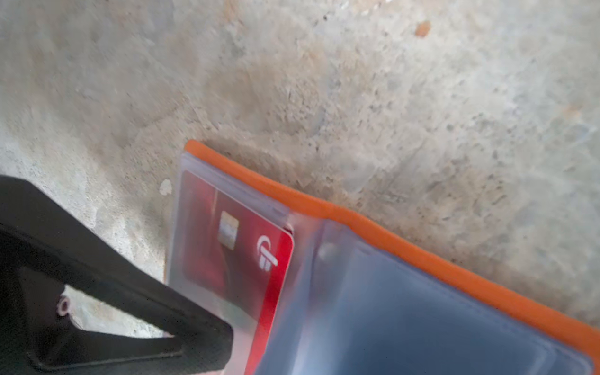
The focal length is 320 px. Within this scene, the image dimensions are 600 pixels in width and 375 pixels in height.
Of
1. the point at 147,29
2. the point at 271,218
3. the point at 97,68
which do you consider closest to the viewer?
the point at 271,218

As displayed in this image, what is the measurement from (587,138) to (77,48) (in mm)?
212

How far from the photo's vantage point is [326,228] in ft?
0.334

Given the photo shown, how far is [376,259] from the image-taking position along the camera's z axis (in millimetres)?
93

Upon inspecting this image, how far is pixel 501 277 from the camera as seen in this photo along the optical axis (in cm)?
7.8

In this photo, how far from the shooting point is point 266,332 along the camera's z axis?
0.384ft

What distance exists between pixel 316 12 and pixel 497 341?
0.329 feet

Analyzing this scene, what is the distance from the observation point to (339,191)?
0.334ft

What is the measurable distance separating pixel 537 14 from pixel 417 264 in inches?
2.41

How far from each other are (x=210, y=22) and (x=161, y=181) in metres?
0.066

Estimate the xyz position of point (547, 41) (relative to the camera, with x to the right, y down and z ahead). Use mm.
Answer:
(55, -30, 72)

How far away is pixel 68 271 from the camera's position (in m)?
0.087

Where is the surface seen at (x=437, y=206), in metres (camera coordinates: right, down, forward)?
(0.038, 0.005, 0.086)

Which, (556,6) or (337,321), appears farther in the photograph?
(337,321)

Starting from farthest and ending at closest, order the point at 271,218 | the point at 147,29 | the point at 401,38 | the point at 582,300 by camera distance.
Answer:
the point at 147,29 → the point at 271,218 → the point at 401,38 → the point at 582,300

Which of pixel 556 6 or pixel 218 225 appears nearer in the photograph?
pixel 556 6

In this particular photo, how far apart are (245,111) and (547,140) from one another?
9.2cm

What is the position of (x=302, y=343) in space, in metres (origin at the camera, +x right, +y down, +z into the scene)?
(0.001, 0.052, 0.109)

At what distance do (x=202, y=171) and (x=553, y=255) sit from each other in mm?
119

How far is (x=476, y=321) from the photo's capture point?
0.255 feet

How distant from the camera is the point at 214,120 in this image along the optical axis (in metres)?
0.129

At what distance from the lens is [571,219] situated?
70 mm

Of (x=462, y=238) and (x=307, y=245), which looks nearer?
(x=462, y=238)
